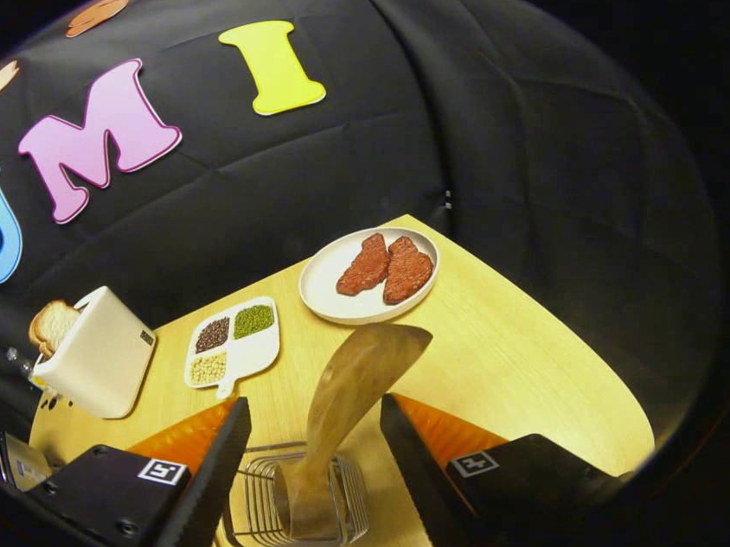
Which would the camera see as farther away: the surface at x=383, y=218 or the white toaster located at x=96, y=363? the surface at x=383, y=218
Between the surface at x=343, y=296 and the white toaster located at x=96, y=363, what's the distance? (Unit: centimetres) 39.7 centimetres
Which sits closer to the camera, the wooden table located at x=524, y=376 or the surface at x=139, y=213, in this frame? the wooden table located at x=524, y=376
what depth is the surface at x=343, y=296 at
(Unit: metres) 0.384 metres
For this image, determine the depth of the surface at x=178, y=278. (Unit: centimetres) 51.7 centimetres
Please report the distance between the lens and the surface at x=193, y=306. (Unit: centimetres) 56.4 centimetres
